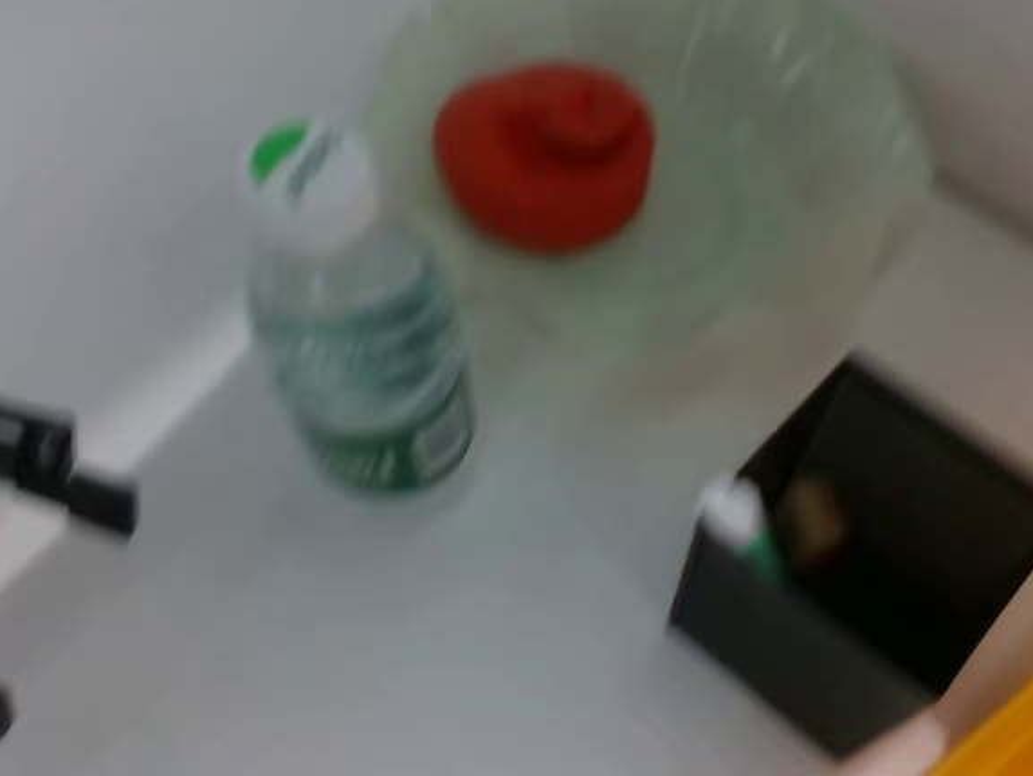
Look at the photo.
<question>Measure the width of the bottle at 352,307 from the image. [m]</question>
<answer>0.054 m.</answer>
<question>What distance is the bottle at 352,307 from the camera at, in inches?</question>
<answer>11.3 in.</answer>
